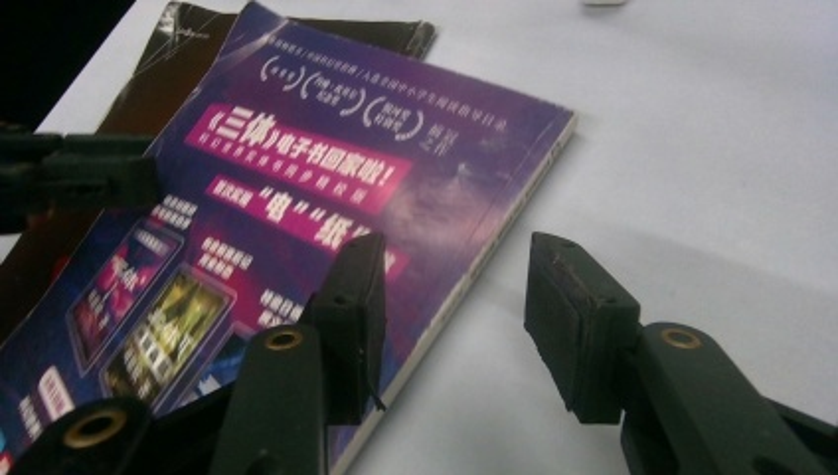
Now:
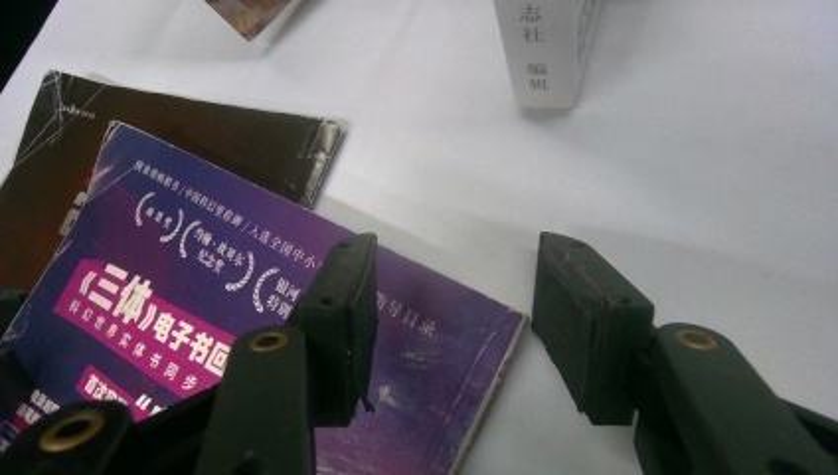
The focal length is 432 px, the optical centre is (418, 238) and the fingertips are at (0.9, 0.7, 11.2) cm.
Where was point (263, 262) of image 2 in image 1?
[373, 94]
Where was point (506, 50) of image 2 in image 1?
out of view
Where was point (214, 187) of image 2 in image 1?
[333, 49]
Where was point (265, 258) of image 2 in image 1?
[375, 91]
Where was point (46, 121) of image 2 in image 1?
[164, 41]
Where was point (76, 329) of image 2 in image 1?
[204, 154]
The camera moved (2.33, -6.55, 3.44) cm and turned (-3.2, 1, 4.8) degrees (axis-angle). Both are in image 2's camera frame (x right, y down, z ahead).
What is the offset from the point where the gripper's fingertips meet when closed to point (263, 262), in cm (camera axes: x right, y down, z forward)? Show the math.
In image 1: (373, 94)
Lens distortion: small
Corrected for the turn = (373, 94) rotated by (3.2, -1, -4.8) degrees = (351, 71)
Parallax in y = 71 - 262 = -191 px
Pixels from centre = 71 - 238 = -167 px
Depth = (focal length * move down - pixels from centre * move ahead) / parallax = (432 * (-6.55) - (-167) * 3.44) / (-191) = (-2829.6 - (-574.48)) / (-191) = -2255.12 / (-191) = 11.8 cm
Right of the camera = (x - centre x) * depth / focal length = (263 - 418) * 11.8 / 432 = -4.2 cm
Down from the camera = (y - centre y) * depth / focal length = (262 - 238) * 11.8 / 432 = 0.7 cm
Offset = (right, down, depth) - fingertips = (-4.2, 0.7, 11.8) - (0.9, 0.7, 11.2) = (-5.1, 0.0, 0.6) cm
Between the fingers? no
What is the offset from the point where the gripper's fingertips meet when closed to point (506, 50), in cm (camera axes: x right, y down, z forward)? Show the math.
In image 1: out of view, so can't triangulate
Depth by eye: about 10.1 cm
Right of the camera = (x - centre x) * depth / focal length = (506 - 418) * 10.1 / 432 = 2.1 cm
Down from the camera = (y - centre y) * depth / focal length = (50 - 238) * 10.1 / 432 = -4.4 cm
Offset = (right, down, depth) - fingertips = (2.1, -4.4, 10.1) - (0.9, 0.7, 11.2) = (1.2, -5.1, -1.1) cm
Between the fingers? no
